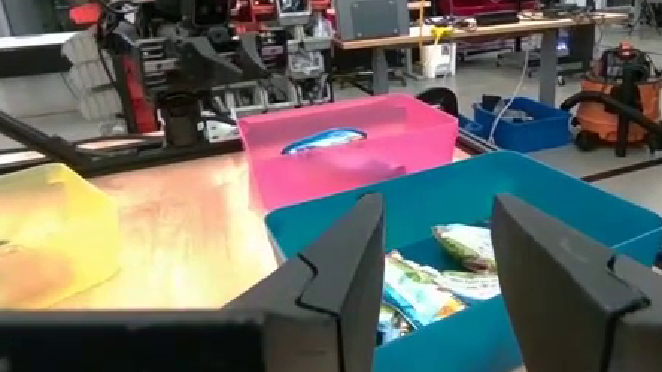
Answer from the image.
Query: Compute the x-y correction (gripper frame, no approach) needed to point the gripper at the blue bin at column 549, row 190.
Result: It's 5.0 inches right and 5.7 inches down.
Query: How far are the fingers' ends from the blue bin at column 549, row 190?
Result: Around 13.4 inches to the blue bin at column 549, row 190.
